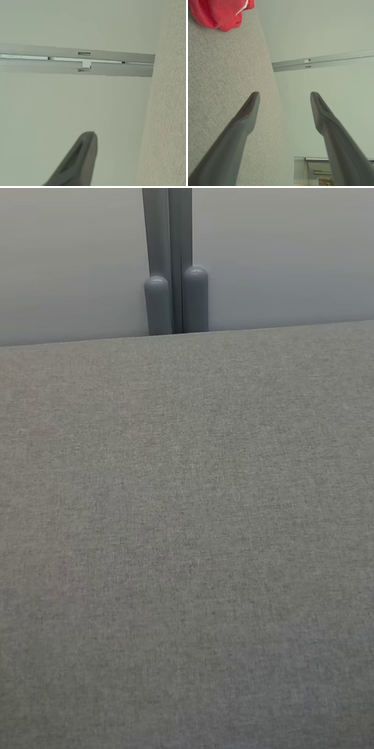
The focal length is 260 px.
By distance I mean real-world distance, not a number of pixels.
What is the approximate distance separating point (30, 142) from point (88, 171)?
854 millimetres

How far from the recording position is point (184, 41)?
0.283 meters

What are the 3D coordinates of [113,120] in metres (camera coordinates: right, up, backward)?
(0.073, -0.094, -0.882)

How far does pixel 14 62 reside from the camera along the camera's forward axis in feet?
2.560

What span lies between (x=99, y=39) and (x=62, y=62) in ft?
0.420

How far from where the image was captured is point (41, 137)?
902 millimetres

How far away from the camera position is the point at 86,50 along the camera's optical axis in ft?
2.558

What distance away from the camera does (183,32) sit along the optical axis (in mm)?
288

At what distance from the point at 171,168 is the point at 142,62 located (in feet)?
1.754

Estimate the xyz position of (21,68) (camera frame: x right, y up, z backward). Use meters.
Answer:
(-0.201, 0.067, -0.789)

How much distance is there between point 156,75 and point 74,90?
451mm

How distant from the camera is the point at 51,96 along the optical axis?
83.6cm

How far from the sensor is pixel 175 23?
1.046 ft

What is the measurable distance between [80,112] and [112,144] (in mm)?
181

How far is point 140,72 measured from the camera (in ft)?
2.654

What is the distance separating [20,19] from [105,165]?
0.578m

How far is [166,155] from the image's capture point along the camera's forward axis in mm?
325

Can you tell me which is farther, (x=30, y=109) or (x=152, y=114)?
(x=30, y=109)

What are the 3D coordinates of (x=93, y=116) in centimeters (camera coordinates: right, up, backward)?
(0.2, -8.1, -87.4)
